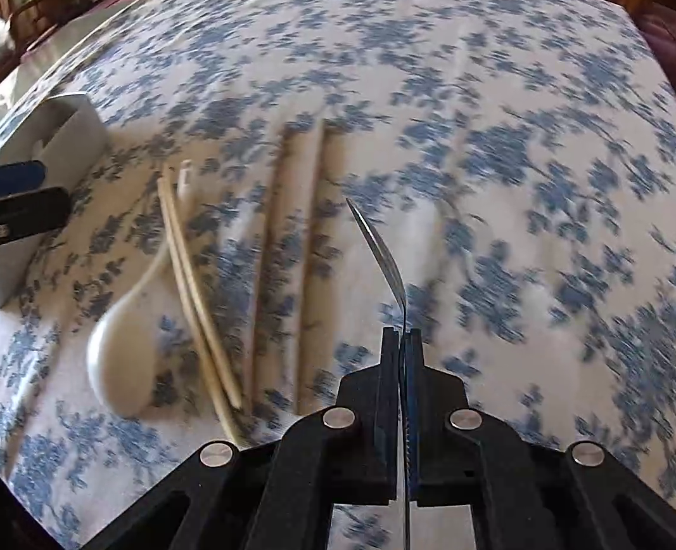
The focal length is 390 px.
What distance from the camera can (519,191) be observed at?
0.224 meters

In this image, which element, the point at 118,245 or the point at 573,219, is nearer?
the point at 573,219

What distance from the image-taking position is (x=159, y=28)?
481mm

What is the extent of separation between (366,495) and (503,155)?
24.0cm

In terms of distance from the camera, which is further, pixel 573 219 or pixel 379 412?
pixel 573 219

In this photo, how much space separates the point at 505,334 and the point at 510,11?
0.426 metres

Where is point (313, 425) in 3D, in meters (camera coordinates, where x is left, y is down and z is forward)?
(0.006, 0.032, 0.080)

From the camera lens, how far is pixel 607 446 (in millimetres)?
141

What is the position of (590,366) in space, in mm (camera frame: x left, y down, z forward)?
(-124, 49, 163)

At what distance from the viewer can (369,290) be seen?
206 mm

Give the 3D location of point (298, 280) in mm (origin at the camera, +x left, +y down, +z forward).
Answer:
(22, 3, 216)

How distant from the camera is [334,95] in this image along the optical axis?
0.989 feet

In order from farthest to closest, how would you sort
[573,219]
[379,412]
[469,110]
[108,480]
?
[469,110] → [573,219] → [108,480] → [379,412]

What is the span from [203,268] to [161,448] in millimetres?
109

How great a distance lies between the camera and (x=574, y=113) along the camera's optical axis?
25.8 centimetres

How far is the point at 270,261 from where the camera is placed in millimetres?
225

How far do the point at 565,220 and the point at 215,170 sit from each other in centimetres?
24.4

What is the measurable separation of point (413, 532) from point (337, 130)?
25.9 centimetres

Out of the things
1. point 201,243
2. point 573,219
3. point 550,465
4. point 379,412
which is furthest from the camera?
point 201,243

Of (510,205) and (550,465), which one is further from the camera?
(510,205)

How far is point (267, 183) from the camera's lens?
25.8 centimetres

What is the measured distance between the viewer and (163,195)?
26.0 centimetres

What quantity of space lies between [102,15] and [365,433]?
105.1cm
